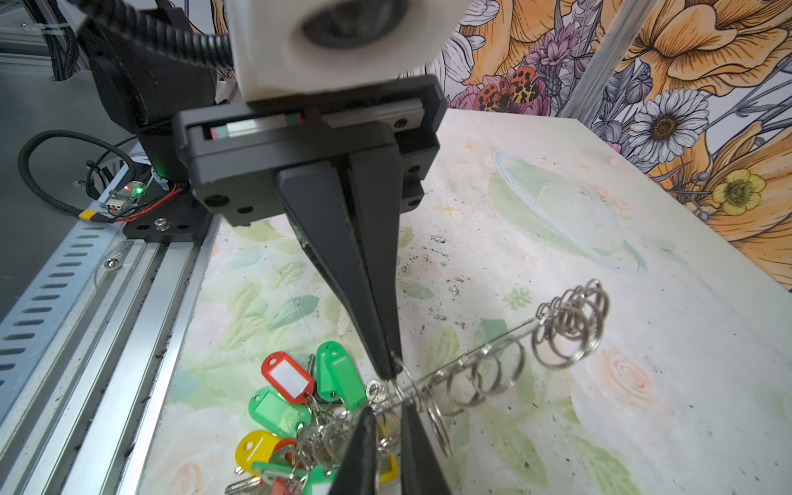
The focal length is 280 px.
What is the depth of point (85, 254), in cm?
25.9
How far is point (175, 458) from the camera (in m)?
0.177
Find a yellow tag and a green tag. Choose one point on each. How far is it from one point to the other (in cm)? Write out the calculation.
Yellow tag: at (257, 446), depth ≈ 17.4 cm
Green tag: at (281, 416), depth ≈ 18.2 cm
Offset across the image ≈ 1.9 cm
Depth offset = 18.2 − 17.4 = 0.8 cm
Straight-line distance = √(offset across the image² + depth offset²) = √(1.9² + 0.8²) = 2.1 cm
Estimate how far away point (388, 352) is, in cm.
10.9
